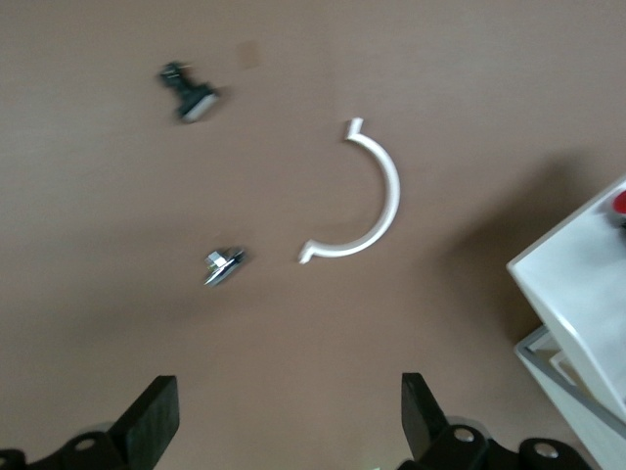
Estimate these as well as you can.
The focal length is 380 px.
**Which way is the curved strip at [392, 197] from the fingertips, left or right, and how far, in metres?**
0.109 metres to the right.

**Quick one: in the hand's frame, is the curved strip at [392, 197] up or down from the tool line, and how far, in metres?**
0.087 metres up.

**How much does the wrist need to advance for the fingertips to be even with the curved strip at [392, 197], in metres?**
0.336 metres.

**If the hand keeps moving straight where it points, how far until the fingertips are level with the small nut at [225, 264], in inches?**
12.9 inches.

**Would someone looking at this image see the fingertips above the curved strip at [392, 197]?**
No.

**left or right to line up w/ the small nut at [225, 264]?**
Left.

